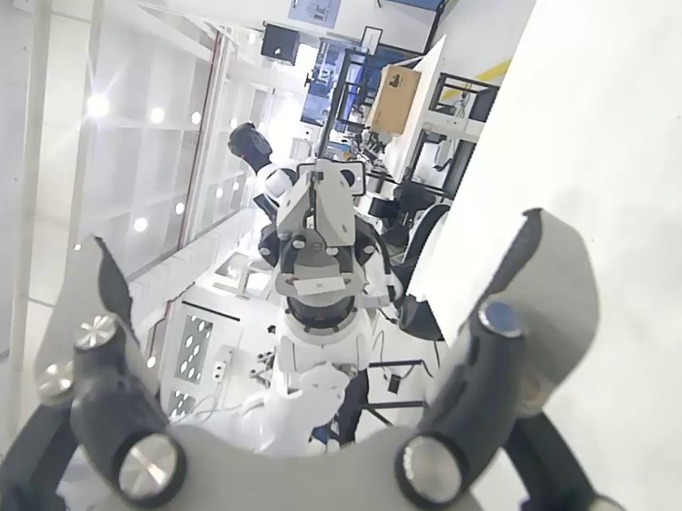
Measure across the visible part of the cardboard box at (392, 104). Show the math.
True size ≈ 32.8 cm
Endpoints: (384, 132), (403, 66)
Size in the image = √((403 − 384)² + (132 − 66)²) = 69 px
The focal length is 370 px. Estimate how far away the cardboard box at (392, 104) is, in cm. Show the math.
Depth = focal length × true size ÷ size in the image = 370 × 32.8 ÷ 69 = 175.9 cm
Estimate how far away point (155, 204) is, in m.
4.810
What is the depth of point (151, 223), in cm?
487.7
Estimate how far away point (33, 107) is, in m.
3.101
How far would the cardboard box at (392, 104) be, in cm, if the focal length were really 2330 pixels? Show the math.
Depth = focal length × true size ÷ size in the image = 2330 × 32.8 ÷ 69 = 1107.6 cm
